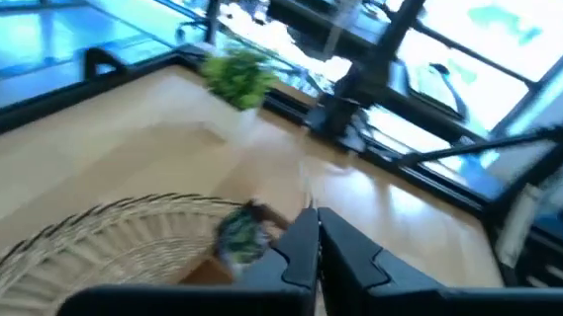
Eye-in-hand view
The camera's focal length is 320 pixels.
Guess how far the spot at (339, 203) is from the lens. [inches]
approximately 20.2in
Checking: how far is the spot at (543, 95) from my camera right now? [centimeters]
approximately 279.6cm
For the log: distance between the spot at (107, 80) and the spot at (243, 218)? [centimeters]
approximately 36.8cm
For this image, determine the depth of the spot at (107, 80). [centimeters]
approximately 52.4cm
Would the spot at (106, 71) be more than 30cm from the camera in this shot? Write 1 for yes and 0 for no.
1
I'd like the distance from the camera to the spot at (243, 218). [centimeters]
approximately 32.5cm
